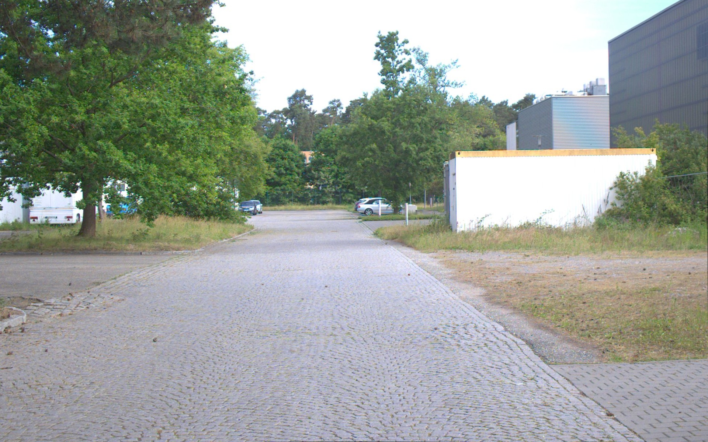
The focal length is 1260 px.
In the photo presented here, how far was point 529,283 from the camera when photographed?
21.1 meters

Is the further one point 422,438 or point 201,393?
point 201,393

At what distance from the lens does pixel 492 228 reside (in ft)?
120

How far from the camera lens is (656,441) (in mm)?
7978

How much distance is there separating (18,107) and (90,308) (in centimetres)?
1897

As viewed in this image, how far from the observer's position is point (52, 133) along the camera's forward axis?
35.3m

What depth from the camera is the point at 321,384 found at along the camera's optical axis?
10.2m

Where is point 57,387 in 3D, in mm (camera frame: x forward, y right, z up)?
(10198, -2375, -1375)

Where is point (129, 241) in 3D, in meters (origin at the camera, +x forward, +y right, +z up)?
(38.33, -6.75, -0.75)

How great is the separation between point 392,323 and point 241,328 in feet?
5.86

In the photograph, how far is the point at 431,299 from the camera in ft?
60.8

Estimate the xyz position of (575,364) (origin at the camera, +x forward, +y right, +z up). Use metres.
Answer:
(11.32, 2.00, -1.32)

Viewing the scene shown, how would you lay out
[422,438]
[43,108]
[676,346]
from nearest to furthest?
[422,438] < [676,346] < [43,108]

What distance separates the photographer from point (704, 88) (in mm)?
58137

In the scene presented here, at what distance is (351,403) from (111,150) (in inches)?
1080

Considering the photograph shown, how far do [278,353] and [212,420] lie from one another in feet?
12.3

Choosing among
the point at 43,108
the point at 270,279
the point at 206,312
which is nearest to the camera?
the point at 206,312

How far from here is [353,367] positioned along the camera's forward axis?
36.5 ft

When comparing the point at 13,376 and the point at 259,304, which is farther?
the point at 259,304

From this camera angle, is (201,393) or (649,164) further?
(649,164)

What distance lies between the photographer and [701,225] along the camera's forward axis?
34.9 metres

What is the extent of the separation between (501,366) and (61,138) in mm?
26819

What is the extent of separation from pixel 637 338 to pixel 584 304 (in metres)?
3.73
